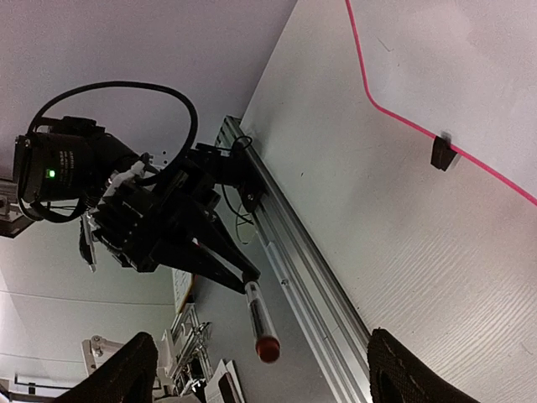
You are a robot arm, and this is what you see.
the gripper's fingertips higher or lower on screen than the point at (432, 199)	lower
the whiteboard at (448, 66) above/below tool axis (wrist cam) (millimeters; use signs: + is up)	105
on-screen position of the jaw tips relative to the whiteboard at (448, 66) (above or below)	below
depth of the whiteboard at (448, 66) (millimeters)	184
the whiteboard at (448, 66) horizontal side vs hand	right
